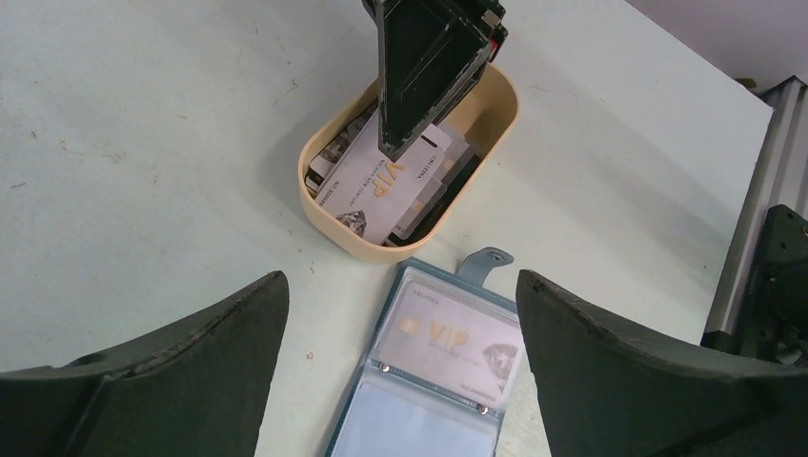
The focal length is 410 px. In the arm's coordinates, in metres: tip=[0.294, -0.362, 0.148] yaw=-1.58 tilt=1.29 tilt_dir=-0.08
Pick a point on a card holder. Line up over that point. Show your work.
Card holder: at (444, 354)
Going straight down, the gripper lands at: (356, 334)
Error right in the image ≈ 0.056 m
Error up in the image ≈ -0.013 m
Image right, in the arm's axes = (cos(yaw), sin(yaw)) = (cos(-1.58), sin(-1.58)) = (-0.009, -1.000)
Image up, in the arm's axes = (-sin(yaw), cos(yaw)) = (1.000, -0.009)
Move = error right × image right + error up × image up = 0.056 × (-0.009, -1.000) + (-0.013) × (1.000, -0.009) = (-0.014, -0.056) m
Goal = tip + move = (0.294, -0.362) + (-0.014, -0.056) = (0.280, -0.418) m
Length of the move = √((-0.014)² + (-0.056)²) = 0.058 m
Already lined up (within 0.02 m)? 0.058 ≥ 0.02, so no
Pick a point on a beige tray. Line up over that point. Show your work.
Beige tray: at (483, 114)
Going straight down, the gripper lands at: (356, 334)
Error right in the image ≈ 0.097 m
Error up in the image ≈ 0.184 m
Image right, in the arm's axes = (cos(yaw), sin(yaw)) = (cos(-1.58), sin(-1.58)) = (-0.009, -1.000)
Image up, in the arm's axes = (-sin(yaw), cos(yaw)) = (1.000, -0.009)
Move = error right × image right + error up × image up = 0.097 × (-0.009, -1.000) + 0.184 × (1.000, -0.009) = (0.183, -0.099) m
Goal = tip + move = (0.294, -0.362) + (0.183, -0.099) = (0.477, -0.461) m
Length of the move = √(0.183² + (-0.099)²) = 0.208 m
Already lined up (within 0.02 m)? 0.208 ≥ 0.02, so no
